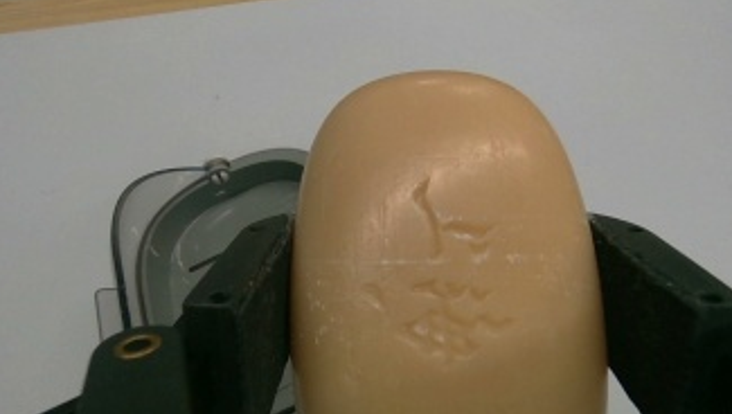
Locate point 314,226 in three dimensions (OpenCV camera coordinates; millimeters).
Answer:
(-9, 3, 86)

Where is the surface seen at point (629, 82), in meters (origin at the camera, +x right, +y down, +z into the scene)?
(0.173, -0.082, 0.314)

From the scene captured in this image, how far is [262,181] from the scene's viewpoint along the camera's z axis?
201mm

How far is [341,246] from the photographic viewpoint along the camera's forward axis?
3.23 inches

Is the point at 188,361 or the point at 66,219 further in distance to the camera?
the point at 66,219

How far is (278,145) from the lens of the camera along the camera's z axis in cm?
26.7

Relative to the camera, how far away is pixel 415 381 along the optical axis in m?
0.073

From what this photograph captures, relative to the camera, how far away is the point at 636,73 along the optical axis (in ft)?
1.049

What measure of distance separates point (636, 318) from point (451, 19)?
0.307 m

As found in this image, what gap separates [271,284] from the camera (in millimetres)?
81

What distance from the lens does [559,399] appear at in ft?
0.243

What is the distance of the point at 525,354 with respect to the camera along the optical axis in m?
0.074

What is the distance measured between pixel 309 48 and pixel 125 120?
11.8cm

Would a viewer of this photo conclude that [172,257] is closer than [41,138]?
Yes

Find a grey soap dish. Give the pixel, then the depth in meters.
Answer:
(181, 246), 0.198 meters

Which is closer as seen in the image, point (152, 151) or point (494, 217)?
point (494, 217)

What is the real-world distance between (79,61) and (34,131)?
5.7 centimetres

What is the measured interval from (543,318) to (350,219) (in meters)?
0.035
